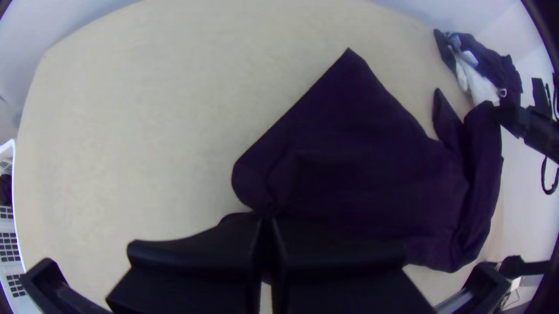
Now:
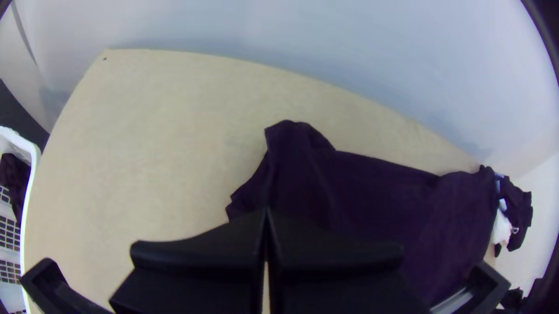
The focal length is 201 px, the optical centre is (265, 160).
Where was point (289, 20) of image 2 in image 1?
out of view
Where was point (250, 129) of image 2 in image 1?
[124, 41]
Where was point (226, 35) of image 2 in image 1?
out of view
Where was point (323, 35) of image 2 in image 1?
out of view
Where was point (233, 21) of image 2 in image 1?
out of view
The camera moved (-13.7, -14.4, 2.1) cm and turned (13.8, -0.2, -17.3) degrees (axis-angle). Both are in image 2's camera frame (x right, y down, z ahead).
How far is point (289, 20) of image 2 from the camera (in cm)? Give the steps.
Same point in image 1: out of view, so can't triangulate
Depth by eye ≈ 22.7 cm
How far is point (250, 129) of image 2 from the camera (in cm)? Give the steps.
Same point in image 1: (124, 41)
Lens distortion: too large to triangulate
Depth by eye ≈ 22.6 cm
